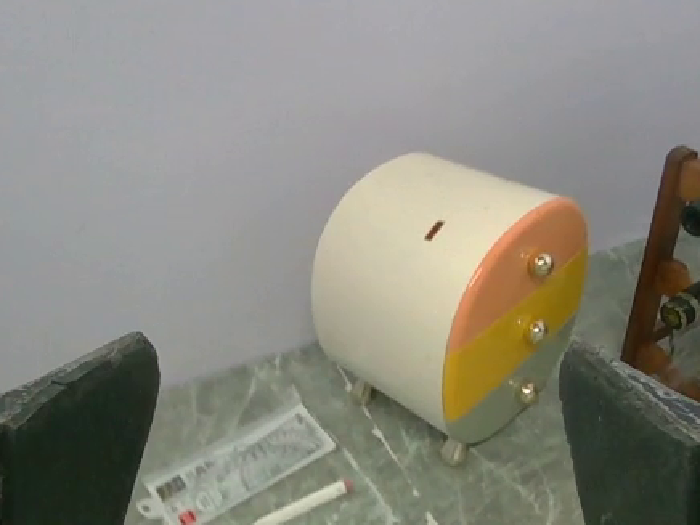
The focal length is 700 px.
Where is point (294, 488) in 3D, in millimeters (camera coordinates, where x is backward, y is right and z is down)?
(-667, -52, 217)

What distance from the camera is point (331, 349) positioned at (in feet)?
2.29

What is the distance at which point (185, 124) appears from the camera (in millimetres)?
667

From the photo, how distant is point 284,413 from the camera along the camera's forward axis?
749 millimetres

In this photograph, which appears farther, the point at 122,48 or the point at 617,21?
the point at 617,21

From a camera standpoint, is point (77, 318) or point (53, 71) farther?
point (77, 318)

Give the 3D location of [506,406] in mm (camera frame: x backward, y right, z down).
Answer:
(-669, 153, 141)

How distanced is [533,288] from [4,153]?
483 mm

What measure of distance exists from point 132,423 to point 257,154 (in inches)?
23.28

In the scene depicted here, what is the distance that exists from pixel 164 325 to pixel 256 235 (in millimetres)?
141

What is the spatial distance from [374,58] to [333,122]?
0.08 metres

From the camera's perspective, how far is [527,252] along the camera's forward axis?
1.915 feet

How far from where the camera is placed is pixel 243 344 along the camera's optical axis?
81.6 centimetres

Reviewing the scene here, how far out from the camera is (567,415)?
5.52 inches

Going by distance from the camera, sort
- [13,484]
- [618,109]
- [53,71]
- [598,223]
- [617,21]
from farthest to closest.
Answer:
[598,223] → [618,109] → [617,21] → [53,71] → [13,484]

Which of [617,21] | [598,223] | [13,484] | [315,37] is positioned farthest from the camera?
[598,223]

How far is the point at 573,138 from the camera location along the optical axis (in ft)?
2.83

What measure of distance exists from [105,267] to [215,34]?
25.5 centimetres

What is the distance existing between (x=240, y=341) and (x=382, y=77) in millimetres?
338

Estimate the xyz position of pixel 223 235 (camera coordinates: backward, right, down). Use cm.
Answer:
(-74.0, -13.2, -2.9)

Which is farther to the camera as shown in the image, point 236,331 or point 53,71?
point 236,331

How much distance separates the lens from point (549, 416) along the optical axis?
0.72 meters

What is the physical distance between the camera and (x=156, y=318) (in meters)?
0.76
